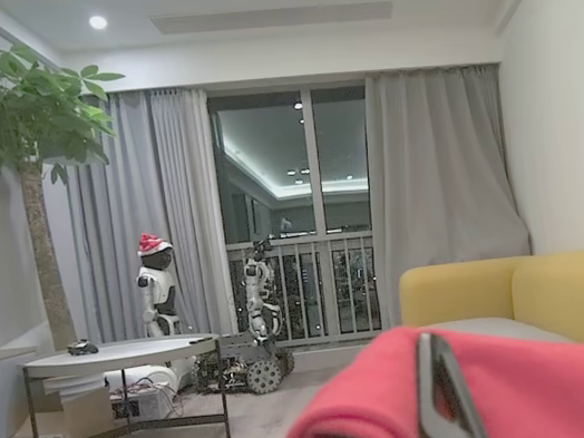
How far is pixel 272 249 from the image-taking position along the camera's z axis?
3969mm

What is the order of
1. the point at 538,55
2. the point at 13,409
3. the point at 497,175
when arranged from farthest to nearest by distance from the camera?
1. the point at 497,175
2. the point at 538,55
3. the point at 13,409

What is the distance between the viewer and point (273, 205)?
422.6cm

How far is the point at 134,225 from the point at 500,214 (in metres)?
2.38

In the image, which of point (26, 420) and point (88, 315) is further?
point (88, 315)

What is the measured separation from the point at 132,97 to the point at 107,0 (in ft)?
1.95

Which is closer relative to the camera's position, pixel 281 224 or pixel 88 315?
pixel 88 315

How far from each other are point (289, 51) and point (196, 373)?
2223 millimetres

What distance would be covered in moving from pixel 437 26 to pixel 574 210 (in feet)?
5.92

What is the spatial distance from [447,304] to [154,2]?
8.649 ft

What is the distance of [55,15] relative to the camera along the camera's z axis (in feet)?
12.80

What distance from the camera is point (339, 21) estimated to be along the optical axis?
3.95m

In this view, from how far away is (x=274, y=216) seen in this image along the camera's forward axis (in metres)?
4.21

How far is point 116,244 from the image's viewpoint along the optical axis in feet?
12.50

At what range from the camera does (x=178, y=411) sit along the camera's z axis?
123.95 inches

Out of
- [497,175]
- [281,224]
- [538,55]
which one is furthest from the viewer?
[281,224]

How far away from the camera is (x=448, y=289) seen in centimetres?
289.0

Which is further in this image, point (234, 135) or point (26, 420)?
point (234, 135)

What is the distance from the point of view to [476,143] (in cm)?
364.3

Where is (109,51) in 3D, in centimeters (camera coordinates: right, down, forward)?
(-120.3, -112.4, 421.1)

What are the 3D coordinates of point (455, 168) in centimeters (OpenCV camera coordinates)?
(109.2, -33.9, 365.5)

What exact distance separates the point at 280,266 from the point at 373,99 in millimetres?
1324

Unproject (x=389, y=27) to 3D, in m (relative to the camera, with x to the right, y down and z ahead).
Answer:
(0.678, -1.319, 3.902)
